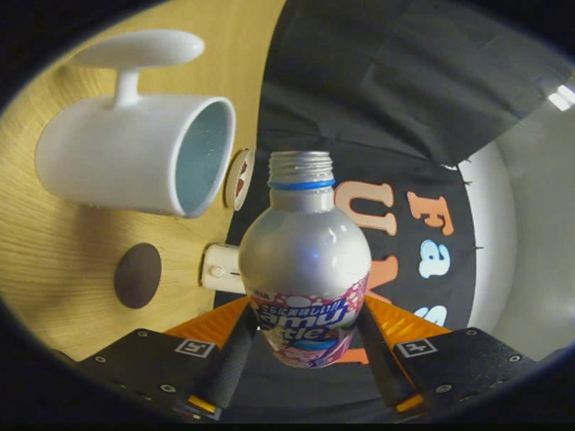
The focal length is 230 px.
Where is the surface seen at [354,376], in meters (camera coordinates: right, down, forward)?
(0.253, 0.737, 0.678)

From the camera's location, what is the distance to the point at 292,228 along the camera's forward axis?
0.093m

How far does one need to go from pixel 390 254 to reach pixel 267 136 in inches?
31.21

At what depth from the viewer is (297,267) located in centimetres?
8.8

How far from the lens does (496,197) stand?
1344 mm

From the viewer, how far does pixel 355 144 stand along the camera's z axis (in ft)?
3.382

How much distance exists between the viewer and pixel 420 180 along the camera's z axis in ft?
3.296

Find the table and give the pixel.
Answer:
(33, 250)

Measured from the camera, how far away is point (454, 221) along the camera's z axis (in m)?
0.952

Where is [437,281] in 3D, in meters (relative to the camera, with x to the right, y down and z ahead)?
(0.669, 0.342, 0.847)

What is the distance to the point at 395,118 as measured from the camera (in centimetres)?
85.3

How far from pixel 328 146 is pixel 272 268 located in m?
1.011

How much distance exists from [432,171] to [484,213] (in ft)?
2.751

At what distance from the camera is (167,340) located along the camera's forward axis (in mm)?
74

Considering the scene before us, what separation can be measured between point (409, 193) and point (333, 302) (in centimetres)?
104.7

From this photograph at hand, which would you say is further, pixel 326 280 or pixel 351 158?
pixel 351 158

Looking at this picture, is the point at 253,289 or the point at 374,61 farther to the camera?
the point at 374,61

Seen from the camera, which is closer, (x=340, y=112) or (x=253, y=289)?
(x=253, y=289)
